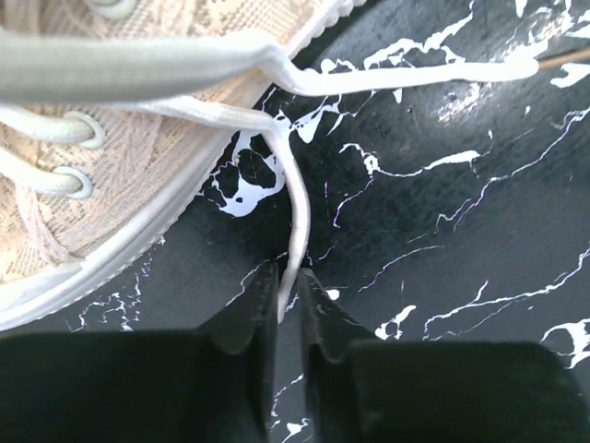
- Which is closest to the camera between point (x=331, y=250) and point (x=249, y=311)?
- Pretty sure it's point (x=249, y=311).
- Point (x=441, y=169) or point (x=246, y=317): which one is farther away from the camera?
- I think point (x=441, y=169).
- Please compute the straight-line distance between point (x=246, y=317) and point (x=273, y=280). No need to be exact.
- That's roughly 4 cm.
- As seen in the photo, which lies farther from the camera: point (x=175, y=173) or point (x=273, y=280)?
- Point (x=273, y=280) is further away.
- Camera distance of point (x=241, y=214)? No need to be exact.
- Looks like 14 cm.
